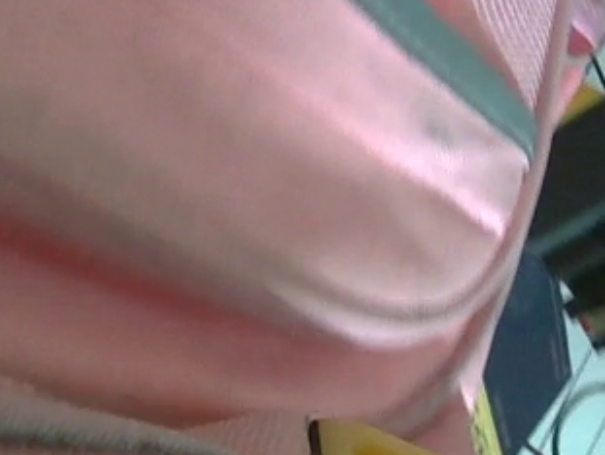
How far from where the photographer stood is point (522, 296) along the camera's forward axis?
44.9cm

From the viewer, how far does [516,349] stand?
46.4 centimetres

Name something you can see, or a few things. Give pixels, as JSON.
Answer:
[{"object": "bag", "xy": [55, 61]}]

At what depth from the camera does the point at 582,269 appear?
257 mm

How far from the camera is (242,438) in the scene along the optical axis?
0.085 meters

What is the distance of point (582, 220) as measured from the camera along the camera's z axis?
0.833 ft

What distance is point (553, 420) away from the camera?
553mm

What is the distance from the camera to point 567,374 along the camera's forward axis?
0.536 metres

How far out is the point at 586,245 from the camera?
25.6 cm
